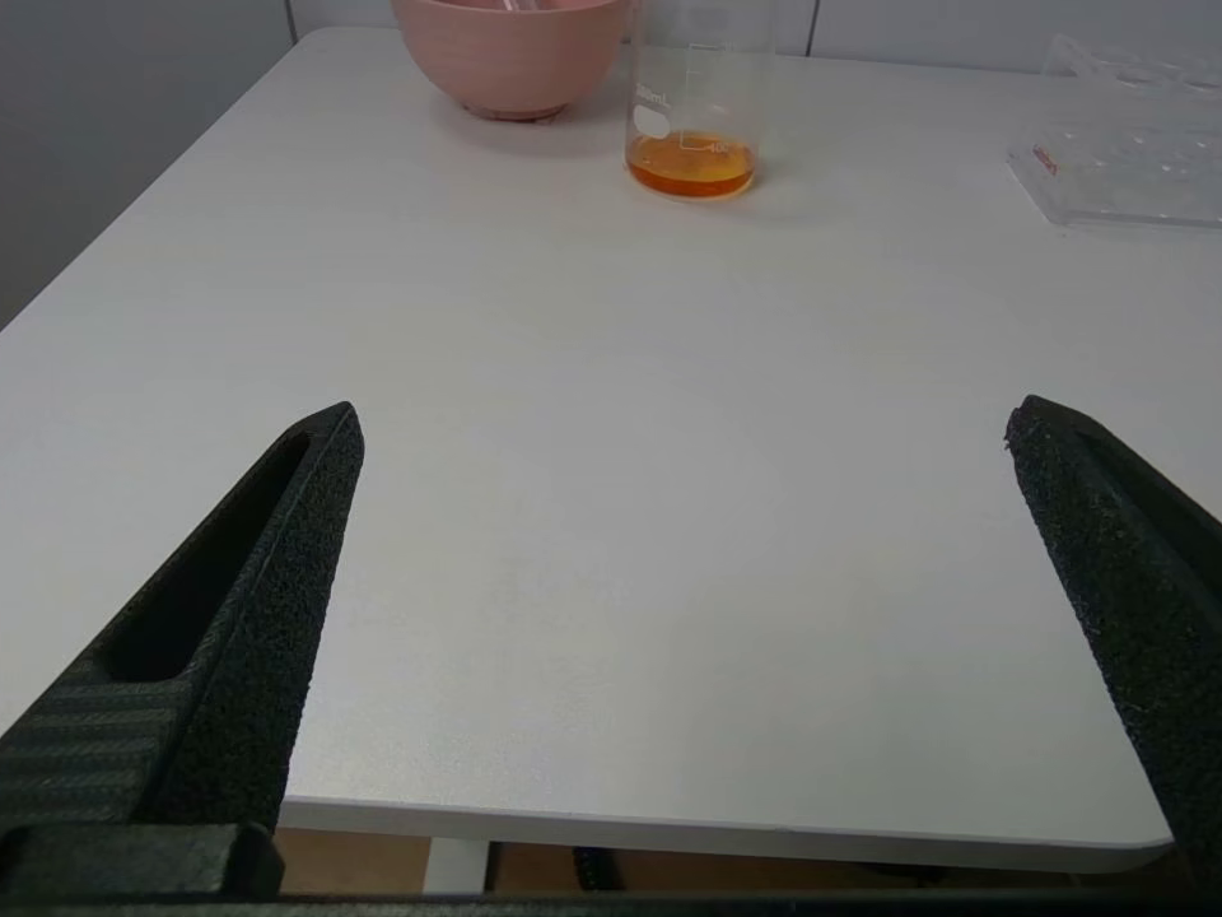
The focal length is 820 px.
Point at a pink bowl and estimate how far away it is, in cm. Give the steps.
Pixel: (516, 61)
Edge pixels: (414, 60), (612, 60)
Apparent size = 612 - 414 = 198 px
Physical size ≈ 11.7 cm
Depth = focal length × physical size / apparent size = 820 × 11.7 / 198 = 48.5 cm
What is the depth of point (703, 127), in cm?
44.8
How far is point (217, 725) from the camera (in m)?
0.07
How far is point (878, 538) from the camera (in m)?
0.28
